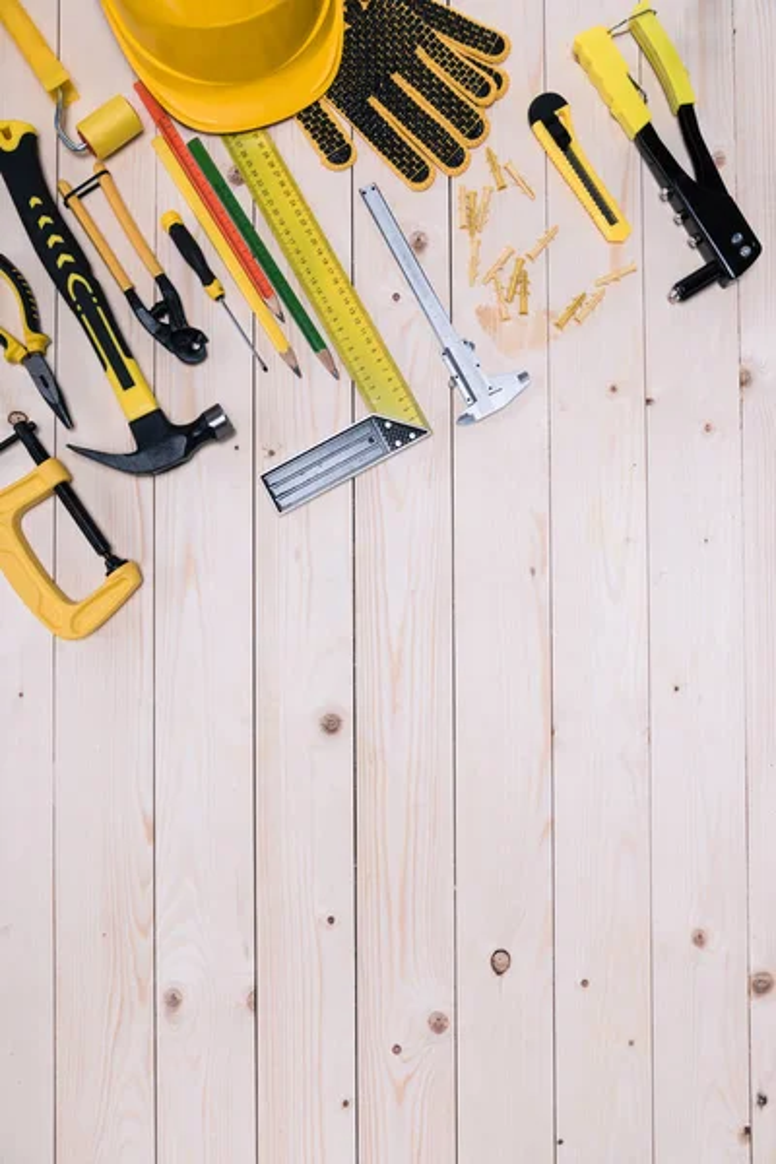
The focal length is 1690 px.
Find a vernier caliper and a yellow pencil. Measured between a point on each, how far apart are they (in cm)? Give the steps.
Vernier caliper: at (447, 334), depth ≈ 146.7 cm
Yellow pencil: at (226, 255), depth ≈ 146.3 cm
Difference in the image plane ≈ 20.4 cm
Depth difference = 146.7 - 146.3 = 0.4 cm
Straight-line distance = sqrt(difference in the image plane^2 + depth difference^2) = sqrt(20.4^2 + 0.4^2) = 20.4 cm
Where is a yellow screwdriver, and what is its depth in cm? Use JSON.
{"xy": [202, 270], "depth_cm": 145.6}
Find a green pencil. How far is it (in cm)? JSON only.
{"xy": [262, 255], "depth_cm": 146.7}
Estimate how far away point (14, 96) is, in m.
1.500
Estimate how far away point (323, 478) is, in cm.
147.4
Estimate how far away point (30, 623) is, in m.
1.490
